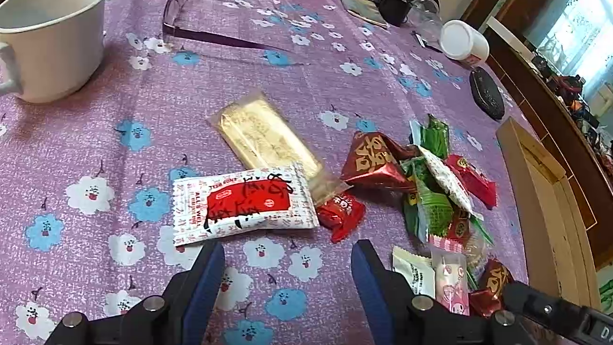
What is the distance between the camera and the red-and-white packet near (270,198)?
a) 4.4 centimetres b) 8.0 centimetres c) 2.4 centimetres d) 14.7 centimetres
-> d
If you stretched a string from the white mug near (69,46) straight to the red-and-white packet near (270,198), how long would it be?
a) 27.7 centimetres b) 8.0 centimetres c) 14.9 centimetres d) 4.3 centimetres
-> c
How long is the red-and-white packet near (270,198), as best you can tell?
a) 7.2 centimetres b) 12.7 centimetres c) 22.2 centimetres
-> a
